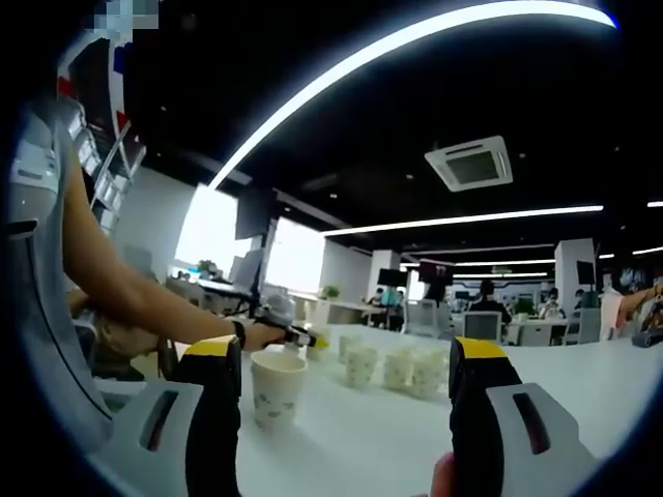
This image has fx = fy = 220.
Prompt: Distance of the single printed paper cup @ (x=277, y=388) from camera < 0.1 m? True or false?
Response: False

Prompt: Find the distance between the spot at pixel (x=428, y=257) and the camera.
Response: 6.51 m

Prompt: What's the depth of the spot at pixel (x=497, y=292) in this frame?
Response: 5.45 m

Prompt: How do the spot at pixel (x=209, y=169) and the spot at pixel (x=380, y=238) compare, which is closer to the camera?
Response: The spot at pixel (x=209, y=169)

Prompt: Please tell me the depth of the spot at pixel (x=250, y=247) as seen from the camera.
Response: 4.99 m

Prompt: Next: the spot at pixel (x=440, y=311) or the spot at pixel (x=397, y=180), which is closer to the camera?
Response: The spot at pixel (x=440, y=311)

Prompt: how far is it the spot at pixel (x=440, y=311) to the single printed paper cup @ (x=277, y=388)
Response: 2.26 m

